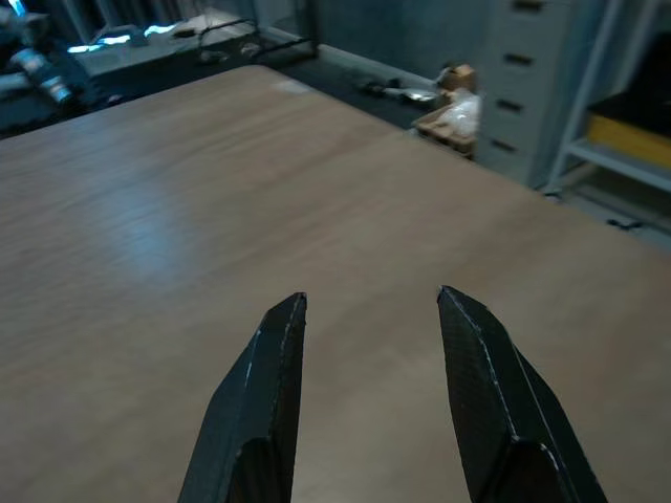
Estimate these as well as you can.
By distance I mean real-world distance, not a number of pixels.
The spot at column 159, row 168 to the spot at column 381, row 167, how far?
=> 20.6 centimeters.
The spot at column 263, row 78 to the spot at column 93, row 167, how far?
=> 24.8 centimeters.
The spot at column 540, row 443 to the spot at column 6, row 332, how far?
=> 30.5 centimeters.
